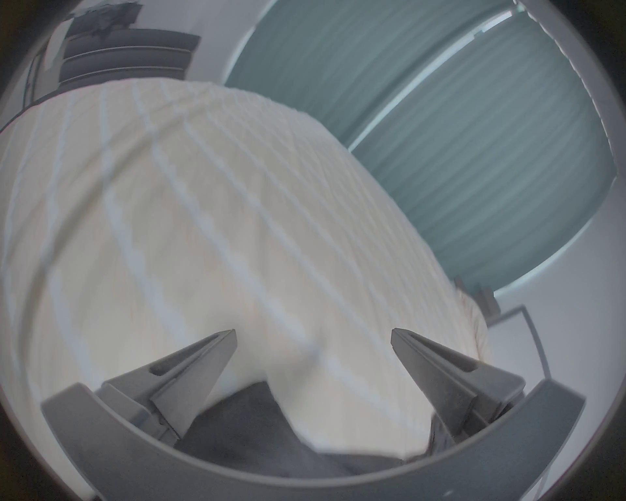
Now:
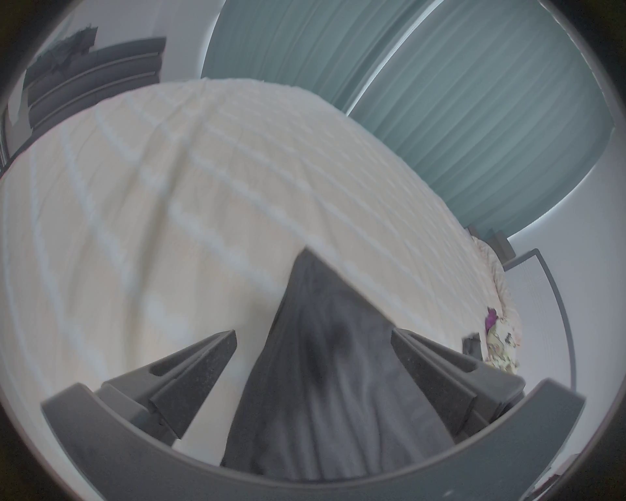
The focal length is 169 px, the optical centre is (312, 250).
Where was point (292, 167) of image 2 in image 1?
[251, 179]
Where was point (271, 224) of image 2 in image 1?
[191, 230]
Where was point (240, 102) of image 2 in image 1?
[233, 111]
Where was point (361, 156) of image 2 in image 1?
[345, 187]
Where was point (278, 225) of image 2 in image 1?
[198, 233]
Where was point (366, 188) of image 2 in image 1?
[337, 217]
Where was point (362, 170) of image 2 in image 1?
[339, 199]
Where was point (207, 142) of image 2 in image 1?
[174, 139]
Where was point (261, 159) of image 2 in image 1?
[219, 165]
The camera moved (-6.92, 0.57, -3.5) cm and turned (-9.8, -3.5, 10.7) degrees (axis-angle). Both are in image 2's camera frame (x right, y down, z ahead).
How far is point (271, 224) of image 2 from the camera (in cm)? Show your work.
In image 1: (191, 230)
Lens distortion: too large to triangulate
Estimated depth ≈ 18.3 cm
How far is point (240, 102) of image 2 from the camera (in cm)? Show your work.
In image 1: (233, 111)
Lens distortion: too large to triangulate
Estimated depth ≈ 31.5 cm
